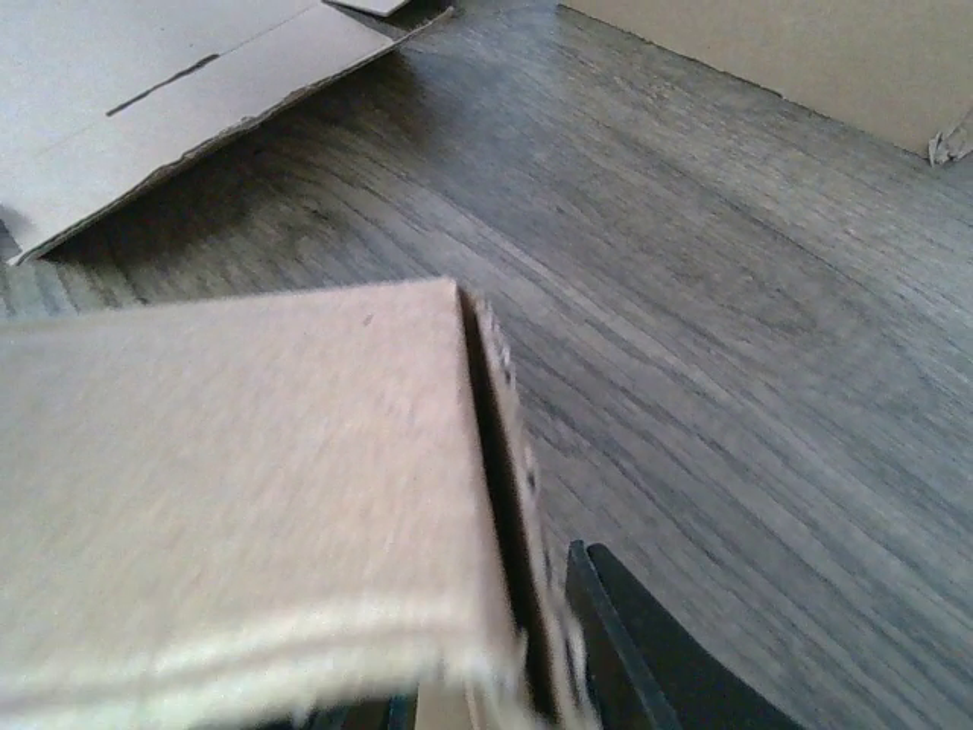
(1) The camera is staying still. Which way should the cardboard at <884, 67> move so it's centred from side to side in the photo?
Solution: Left.
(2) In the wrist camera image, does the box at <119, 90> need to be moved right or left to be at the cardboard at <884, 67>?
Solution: Right.
